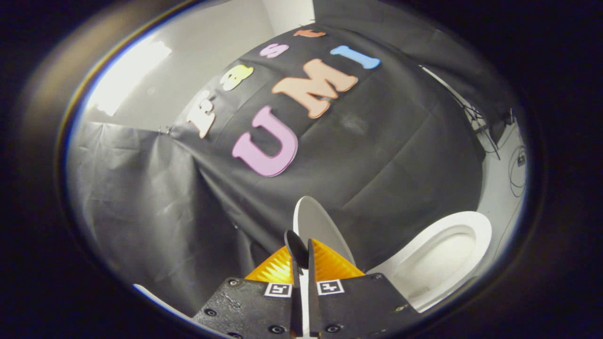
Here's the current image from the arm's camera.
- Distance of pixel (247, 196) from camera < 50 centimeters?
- Nope
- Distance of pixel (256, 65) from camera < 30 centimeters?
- Nope
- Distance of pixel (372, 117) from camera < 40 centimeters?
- Nope
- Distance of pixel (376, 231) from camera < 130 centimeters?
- Yep
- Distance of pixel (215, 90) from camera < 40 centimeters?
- Nope
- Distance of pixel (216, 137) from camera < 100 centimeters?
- Yep
